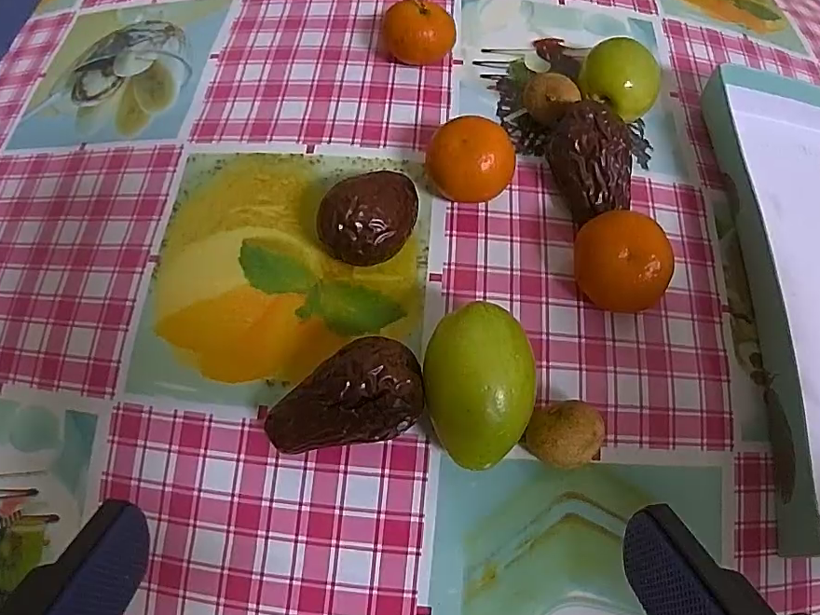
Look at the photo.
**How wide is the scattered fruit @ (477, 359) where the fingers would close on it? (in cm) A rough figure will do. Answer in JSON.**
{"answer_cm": 3}

